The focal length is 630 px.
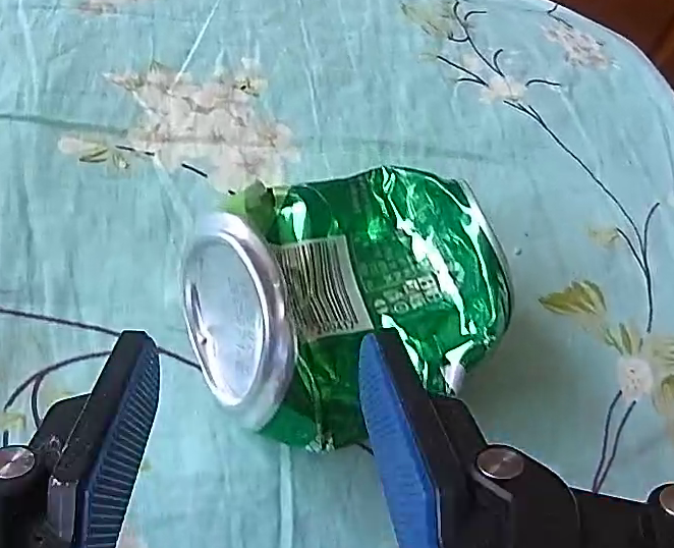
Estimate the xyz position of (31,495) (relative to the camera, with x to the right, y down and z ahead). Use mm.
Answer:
(-39, 31, 73)

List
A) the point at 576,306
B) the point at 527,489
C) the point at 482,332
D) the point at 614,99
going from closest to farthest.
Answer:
1. the point at 527,489
2. the point at 482,332
3. the point at 576,306
4. the point at 614,99

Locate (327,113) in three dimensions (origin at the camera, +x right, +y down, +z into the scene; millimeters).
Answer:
(-3, -62, 237)

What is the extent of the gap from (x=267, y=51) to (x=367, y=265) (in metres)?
0.12

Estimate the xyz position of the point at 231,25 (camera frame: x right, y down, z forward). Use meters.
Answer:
(-0.043, -0.103, 0.245)

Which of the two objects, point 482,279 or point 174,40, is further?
point 174,40

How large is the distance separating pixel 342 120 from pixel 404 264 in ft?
0.28

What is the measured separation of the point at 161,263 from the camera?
0.18 metres

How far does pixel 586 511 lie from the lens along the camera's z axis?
0.08 metres

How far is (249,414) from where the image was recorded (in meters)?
0.15

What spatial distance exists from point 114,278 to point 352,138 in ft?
0.35

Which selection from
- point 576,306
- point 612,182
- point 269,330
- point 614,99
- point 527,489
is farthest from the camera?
point 614,99

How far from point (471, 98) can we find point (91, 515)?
0.25m

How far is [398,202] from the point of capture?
0.599 ft

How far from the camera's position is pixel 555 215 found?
0.827 ft

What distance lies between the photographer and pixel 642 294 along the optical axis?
0.813 ft

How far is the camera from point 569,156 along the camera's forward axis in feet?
0.91

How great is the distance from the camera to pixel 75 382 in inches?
6.17

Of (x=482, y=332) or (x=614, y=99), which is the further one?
(x=614, y=99)

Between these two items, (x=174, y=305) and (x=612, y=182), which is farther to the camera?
(x=612, y=182)

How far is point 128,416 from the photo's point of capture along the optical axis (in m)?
0.10

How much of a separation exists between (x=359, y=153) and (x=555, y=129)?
11.0 centimetres

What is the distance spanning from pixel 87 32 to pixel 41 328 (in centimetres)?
12.5
